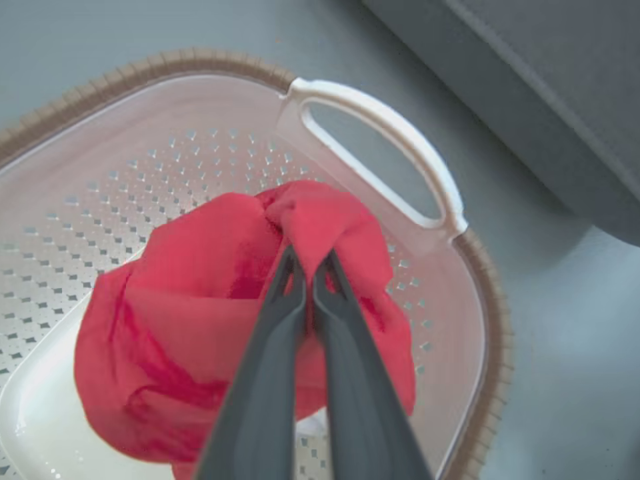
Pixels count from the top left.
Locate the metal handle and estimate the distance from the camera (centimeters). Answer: No metal handle in view, so I can't say.
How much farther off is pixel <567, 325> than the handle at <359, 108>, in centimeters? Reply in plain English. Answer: Roughly 18.3cm farther from the camera.
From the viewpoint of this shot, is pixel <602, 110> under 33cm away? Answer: Yes
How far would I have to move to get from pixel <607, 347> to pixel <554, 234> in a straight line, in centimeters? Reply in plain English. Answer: They're about 12.7cm apart.
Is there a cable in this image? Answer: No
